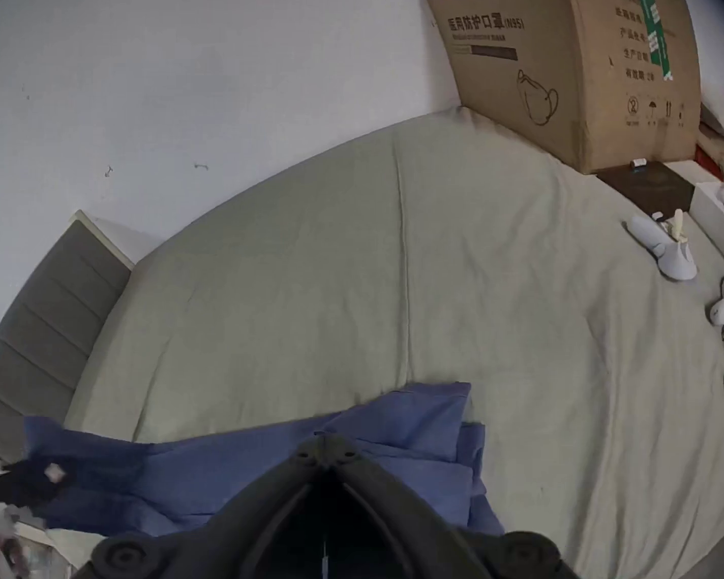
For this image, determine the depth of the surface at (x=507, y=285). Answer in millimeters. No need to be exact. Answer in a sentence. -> It's roughly 337 mm from the lens.
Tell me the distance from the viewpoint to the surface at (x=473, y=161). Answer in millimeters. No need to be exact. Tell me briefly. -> Maybe 561 mm.
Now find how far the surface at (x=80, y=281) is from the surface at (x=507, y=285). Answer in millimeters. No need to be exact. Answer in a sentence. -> My estimate is 1293 mm.
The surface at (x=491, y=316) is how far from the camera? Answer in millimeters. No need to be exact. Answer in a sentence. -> That's 316 mm.
